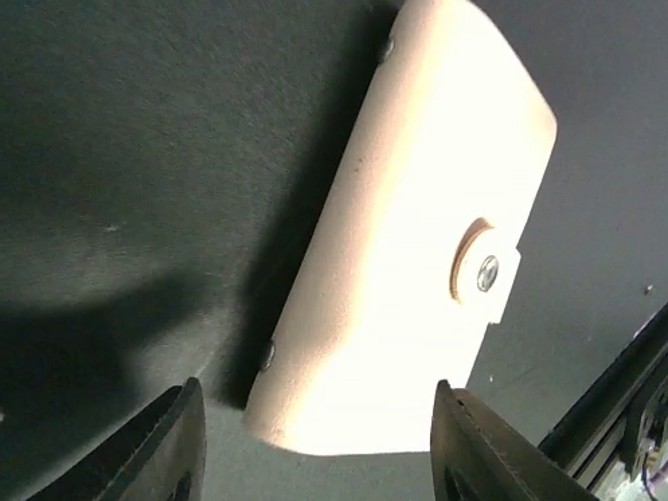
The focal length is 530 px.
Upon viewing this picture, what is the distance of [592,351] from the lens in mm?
294

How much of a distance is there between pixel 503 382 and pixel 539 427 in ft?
0.210

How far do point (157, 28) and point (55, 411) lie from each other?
0.067m

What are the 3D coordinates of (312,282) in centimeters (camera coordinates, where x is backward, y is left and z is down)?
(-11.4, 0.5, 0.7)

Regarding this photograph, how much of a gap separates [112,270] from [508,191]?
0.104m

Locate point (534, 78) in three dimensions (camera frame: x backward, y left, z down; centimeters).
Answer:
(-18.0, -6.8, -5.9)

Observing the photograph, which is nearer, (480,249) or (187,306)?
(187,306)

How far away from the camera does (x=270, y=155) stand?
0.108 metres

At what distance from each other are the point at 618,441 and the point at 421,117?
1.182 feet

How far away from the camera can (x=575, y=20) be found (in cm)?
19.2

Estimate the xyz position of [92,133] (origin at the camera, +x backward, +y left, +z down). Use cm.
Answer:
(-8.2, 3.9, -1.9)

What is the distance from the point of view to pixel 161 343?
0.100m

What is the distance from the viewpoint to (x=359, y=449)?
0.122 metres

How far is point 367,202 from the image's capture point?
113 millimetres

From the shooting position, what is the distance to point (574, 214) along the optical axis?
23.2 cm

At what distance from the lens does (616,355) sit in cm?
33.1

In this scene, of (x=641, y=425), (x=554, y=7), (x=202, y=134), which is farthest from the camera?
(x=641, y=425)

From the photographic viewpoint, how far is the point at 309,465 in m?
0.141

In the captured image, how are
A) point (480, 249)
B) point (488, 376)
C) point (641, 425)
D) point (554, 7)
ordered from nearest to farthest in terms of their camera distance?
point (480, 249), point (554, 7), point (488, 376), point (641, 425)

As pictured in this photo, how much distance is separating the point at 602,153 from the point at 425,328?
6.27 inches

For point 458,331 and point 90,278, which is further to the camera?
point 458,331

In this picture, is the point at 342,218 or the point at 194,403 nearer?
the point at 194,403
